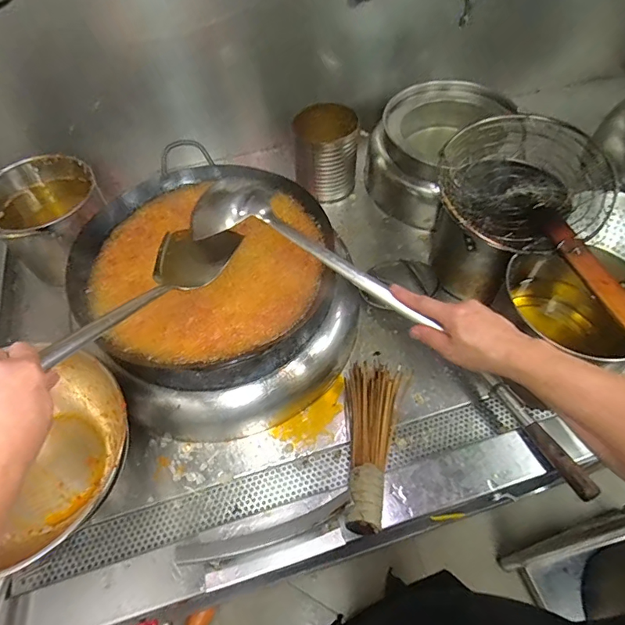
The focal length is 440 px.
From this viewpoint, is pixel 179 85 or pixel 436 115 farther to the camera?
pixel 179 85

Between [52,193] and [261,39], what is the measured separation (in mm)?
806

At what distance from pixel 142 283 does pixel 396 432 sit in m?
0.510

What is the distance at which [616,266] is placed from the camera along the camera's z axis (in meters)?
0.736

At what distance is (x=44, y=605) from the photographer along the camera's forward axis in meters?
0.744

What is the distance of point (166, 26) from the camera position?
136.5 cm

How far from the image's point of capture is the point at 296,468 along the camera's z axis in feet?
2.495

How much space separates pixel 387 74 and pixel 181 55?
2.173ft

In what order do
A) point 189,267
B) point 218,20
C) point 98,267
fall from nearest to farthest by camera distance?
1. point 189,267
2. point 98,267
3. point 218,20

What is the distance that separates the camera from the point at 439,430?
77.5 cm

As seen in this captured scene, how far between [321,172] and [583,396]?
0.809 meters

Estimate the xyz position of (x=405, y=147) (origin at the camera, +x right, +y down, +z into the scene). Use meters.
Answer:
(0.236, -0.418, 1.115)

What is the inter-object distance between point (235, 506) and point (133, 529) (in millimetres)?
167

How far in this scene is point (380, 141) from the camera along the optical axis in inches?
41.71

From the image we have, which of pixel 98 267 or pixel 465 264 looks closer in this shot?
pixel 98 267

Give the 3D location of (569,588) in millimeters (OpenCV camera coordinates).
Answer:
(687, 740, 1159)

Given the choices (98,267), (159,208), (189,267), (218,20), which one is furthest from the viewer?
(218,20)

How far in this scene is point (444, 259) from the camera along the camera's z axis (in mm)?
951

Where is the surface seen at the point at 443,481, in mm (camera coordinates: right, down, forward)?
(207, 266, 686)

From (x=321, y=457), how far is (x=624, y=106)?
1.087 m

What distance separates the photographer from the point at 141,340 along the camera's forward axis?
68.1 cm

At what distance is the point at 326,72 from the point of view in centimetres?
138.3
